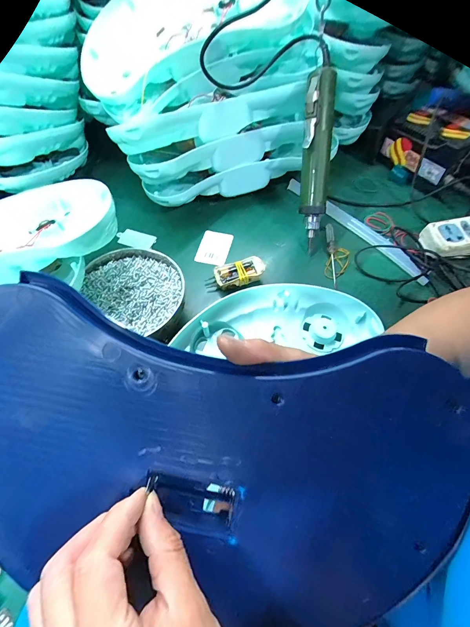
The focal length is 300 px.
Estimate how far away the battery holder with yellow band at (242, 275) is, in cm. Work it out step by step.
Opposite edges: (215, 280), (265, 265)
Physical size across the line of sight ≈ 8.3 cm
Apparent size = sqrt((265 - 215)^2 + (280 - 265)^2) = 52 px
Distance = focal length * physical size / apparent size = 300 * 8.3 / 52 = 47.9 cm
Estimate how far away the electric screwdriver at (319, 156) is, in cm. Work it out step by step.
Opposite edges: (324, 58), (310, 254)
Physical size across the line of sight ≈ 29.0 cm
Apparent size = sqrt((324 - 310)^2 + (254 - 58)^2) = 196 px
Distance = focal length * physical size / apparent size = 300 * 29.0 / 196 = 44.4 cm
